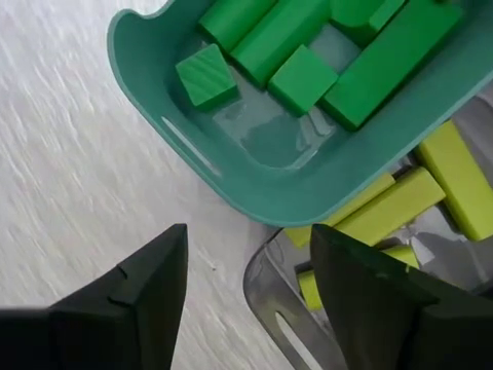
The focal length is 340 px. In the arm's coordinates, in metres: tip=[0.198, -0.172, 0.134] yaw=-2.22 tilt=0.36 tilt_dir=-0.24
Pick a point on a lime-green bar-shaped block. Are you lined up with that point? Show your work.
Lime-green bar-shaped block: pixel (482, 219)
Where the gripper would land: (253, 219)
Gap right in the picture ≈ 0.142 m
Gap up in the picture ≈ -0.005 m
Picture right, in the arm's axes = (cos(yaw), sin(yaw)) = (cos(-2.22), sin(-2.22)) = (-0.605, -0.797)
Picture up, in the arm's axes = (-sin(yaw), cos(yaw)) = (0.797, -0.605)
Move = gap right × picture right + gap up × picture up = 0.142 × (-0.605, -0.797) + (-0.005) × (0.797, -0.605) = (-0.090, -0.110) m
Goal = tip + move = (0.198, -0.172) + (-0.090, -0.110) = (0.108, -0.282) m
Length of the move = √((-0.090)² + (-0.110)²) = 0.142 m
Lined up (within 0.02 m)? 0.142 ≥ 0.02, so no
